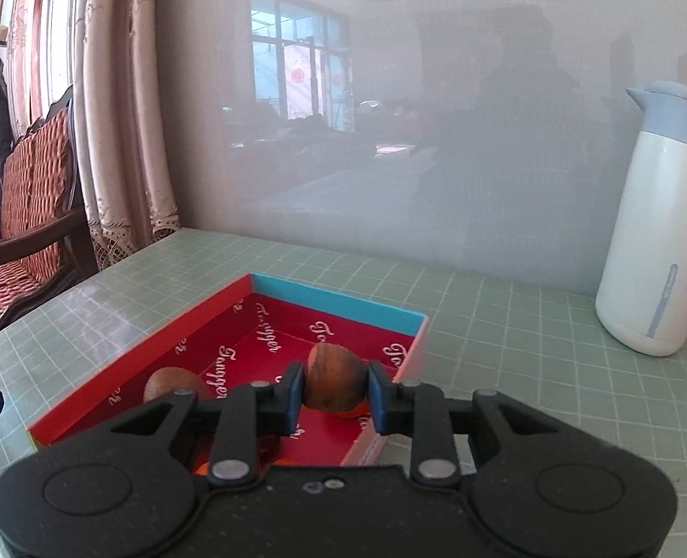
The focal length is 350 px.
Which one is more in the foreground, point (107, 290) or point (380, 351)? point (380, 351)
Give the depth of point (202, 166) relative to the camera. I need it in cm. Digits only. 59.2
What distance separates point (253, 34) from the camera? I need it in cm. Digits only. 43.8
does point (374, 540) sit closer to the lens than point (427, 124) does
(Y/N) Y
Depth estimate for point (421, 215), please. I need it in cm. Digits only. 44.4
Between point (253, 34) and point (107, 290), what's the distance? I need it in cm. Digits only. 43.9
